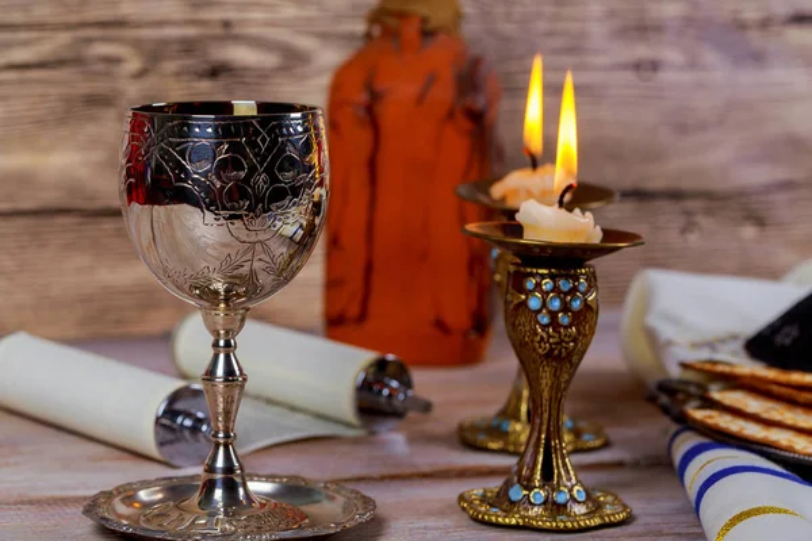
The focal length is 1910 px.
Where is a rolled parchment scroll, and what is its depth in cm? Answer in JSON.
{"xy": [307, 373], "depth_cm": 99.6}
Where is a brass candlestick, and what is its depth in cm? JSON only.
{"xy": [548, 373], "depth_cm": 82.7}
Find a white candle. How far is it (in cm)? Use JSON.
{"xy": [556, 223], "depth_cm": 79.8}
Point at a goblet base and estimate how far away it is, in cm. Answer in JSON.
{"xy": [253, 524], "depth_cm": 79.5}
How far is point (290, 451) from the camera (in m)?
0.946
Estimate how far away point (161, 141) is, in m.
0.766
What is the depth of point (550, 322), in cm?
81.6
